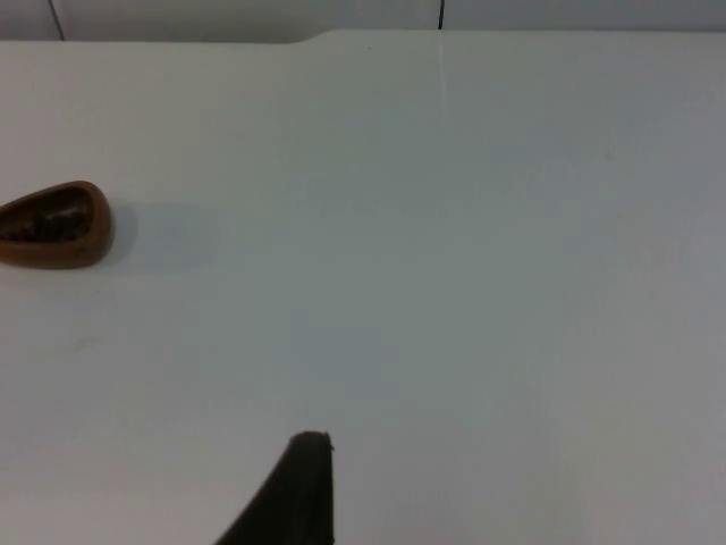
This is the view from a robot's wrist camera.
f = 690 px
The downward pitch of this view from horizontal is 48°.
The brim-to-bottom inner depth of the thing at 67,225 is 2.1 cm.
